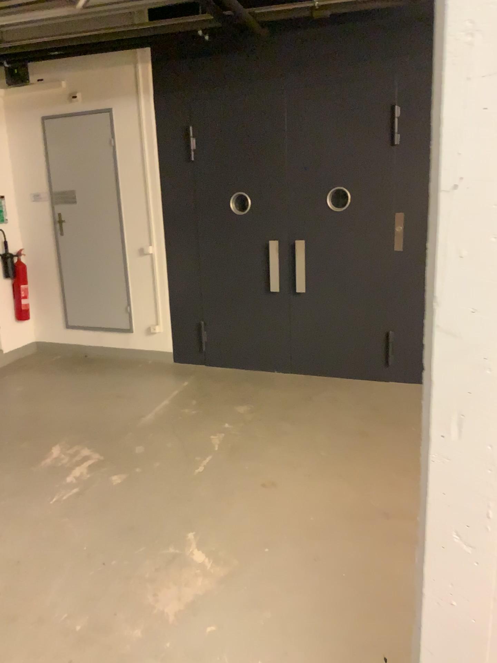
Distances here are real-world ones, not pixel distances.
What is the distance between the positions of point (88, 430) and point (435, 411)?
11.6ft

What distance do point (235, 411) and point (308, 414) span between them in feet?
1.80

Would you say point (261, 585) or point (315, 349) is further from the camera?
point (315, 349)

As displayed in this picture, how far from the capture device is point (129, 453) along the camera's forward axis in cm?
355

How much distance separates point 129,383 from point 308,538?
274 centimetres

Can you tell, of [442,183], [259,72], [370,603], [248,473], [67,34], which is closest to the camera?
[442,183]

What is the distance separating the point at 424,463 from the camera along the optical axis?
784mm

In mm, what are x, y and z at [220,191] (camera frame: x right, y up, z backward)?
(-245, 1185, -4957)

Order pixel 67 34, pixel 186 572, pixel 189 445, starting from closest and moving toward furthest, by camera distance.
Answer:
pixel 186 572
pixel 189 445
pixel 67 34

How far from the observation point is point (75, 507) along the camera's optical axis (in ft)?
9.56

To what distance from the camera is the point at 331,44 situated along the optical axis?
436 centimetres

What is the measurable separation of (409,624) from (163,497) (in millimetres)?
1424

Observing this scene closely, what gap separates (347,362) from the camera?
191 inches

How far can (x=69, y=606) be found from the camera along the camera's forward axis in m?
2.20

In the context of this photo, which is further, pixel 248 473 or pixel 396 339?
pixel 396 339

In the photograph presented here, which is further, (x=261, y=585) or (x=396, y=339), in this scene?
(x=396, y=339)

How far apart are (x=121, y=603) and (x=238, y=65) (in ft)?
13.5

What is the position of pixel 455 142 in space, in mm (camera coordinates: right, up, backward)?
(249, 217, -662)

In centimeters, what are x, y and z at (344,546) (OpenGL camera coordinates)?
(44, -101, -252)

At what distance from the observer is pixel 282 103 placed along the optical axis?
457cm

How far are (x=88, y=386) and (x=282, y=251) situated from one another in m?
2.08

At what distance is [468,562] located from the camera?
0.75m

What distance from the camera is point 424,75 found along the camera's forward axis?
13.8ft
